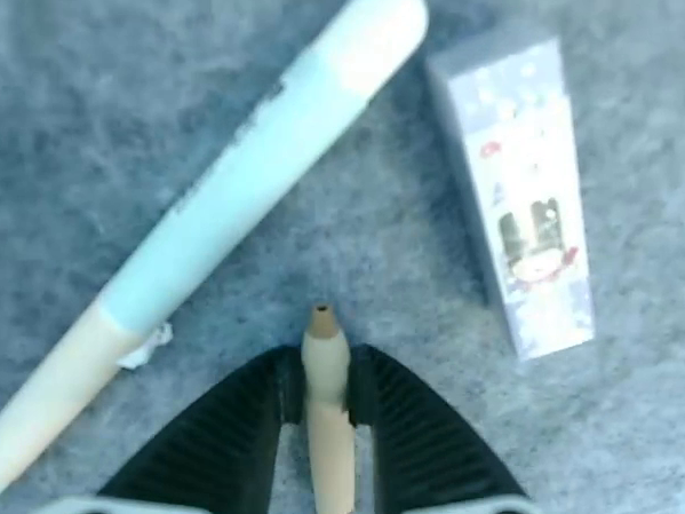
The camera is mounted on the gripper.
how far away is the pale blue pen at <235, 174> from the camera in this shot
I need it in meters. 0.081 m.
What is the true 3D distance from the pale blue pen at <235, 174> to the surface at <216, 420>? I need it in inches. 1.8 in.
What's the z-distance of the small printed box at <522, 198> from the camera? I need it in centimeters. 8.2 cm.
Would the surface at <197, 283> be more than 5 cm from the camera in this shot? Yes.
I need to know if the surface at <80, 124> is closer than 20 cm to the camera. Yes.
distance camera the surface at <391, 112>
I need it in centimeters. 8.7 cm.
